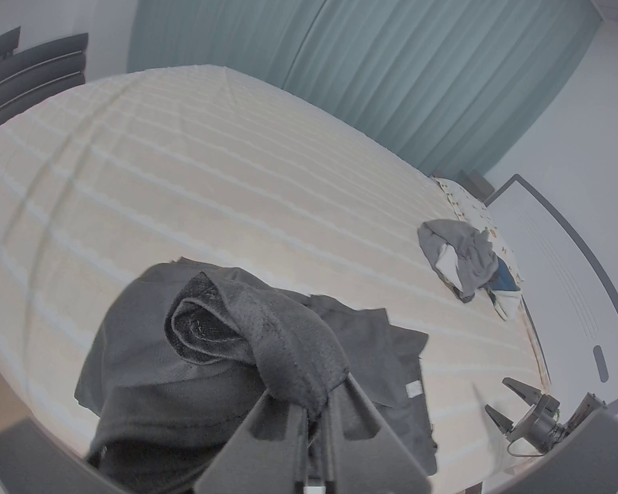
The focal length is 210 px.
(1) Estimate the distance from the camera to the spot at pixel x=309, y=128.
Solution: roughly 28.1 inches
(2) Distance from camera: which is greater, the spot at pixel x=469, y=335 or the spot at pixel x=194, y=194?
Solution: the spot at pixel x=469, y=335
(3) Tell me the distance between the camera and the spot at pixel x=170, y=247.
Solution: roughly 8.7 inches
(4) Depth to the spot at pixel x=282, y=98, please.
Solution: roughly 34.7 inches
